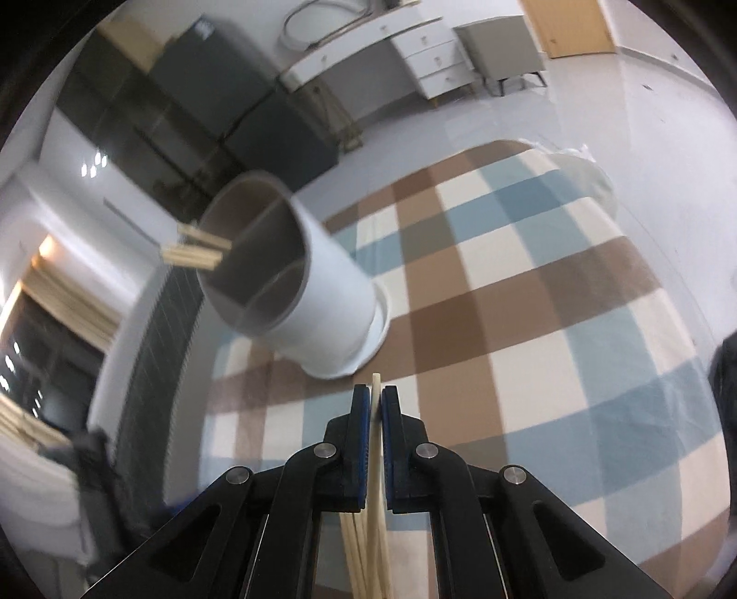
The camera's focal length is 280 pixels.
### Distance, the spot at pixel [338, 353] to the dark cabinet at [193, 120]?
around 197.8 centimetres

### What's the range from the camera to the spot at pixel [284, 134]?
around 136.6 centimetres

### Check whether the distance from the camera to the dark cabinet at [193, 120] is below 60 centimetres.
no

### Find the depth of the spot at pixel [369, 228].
around 37.9 centimetres

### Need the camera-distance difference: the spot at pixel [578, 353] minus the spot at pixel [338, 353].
around -7.1 centimetres

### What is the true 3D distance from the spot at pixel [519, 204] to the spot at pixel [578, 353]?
around 17.6 centimetres

